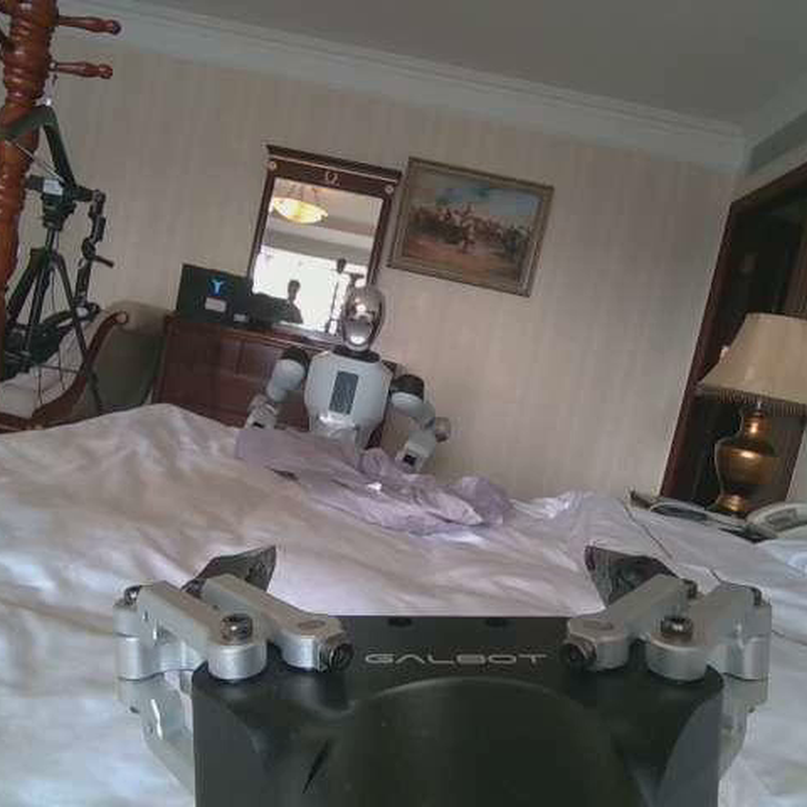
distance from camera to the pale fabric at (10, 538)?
0.68 meters
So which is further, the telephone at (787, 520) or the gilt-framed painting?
The gilt-framed painting
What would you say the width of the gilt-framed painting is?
0.79 meters
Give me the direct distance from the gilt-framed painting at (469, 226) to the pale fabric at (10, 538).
3.24 meters
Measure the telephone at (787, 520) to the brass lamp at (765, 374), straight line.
0.50 meters
